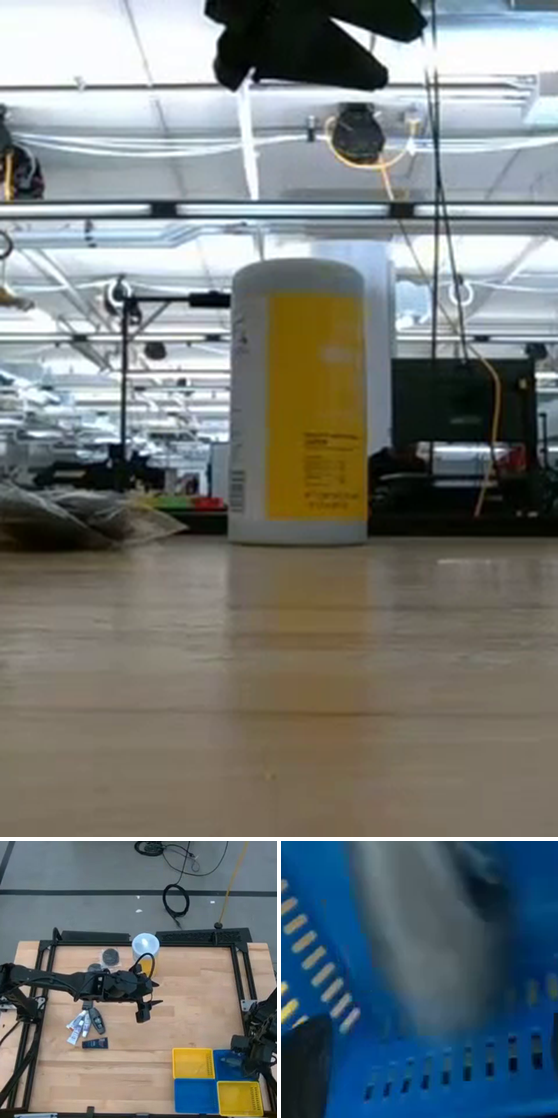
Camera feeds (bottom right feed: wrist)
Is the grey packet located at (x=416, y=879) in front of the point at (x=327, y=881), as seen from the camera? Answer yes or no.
Yes.
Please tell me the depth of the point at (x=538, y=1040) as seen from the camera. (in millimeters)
142 mm.
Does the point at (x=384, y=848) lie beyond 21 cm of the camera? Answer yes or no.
No.
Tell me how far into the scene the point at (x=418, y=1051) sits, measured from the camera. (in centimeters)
16.0 cm.
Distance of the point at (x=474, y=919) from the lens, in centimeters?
14.1 cm.
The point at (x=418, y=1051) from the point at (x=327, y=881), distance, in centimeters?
6.8 cm.
